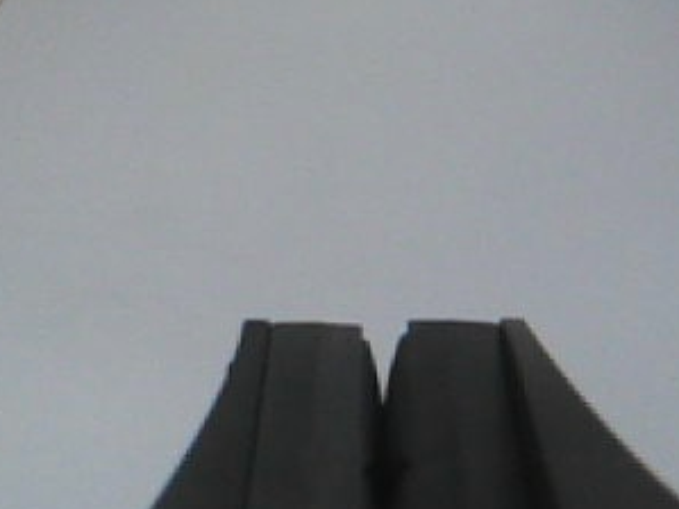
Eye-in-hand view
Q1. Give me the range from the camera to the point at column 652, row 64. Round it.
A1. 200 cm

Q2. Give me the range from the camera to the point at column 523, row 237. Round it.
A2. 160 cm

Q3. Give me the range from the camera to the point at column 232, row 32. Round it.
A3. 209 cm

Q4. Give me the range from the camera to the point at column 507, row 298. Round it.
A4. 150 cm

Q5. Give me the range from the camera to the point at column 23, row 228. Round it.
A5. 162 cm

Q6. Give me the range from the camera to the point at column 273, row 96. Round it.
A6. 191 cm

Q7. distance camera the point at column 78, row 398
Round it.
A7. 136 cm

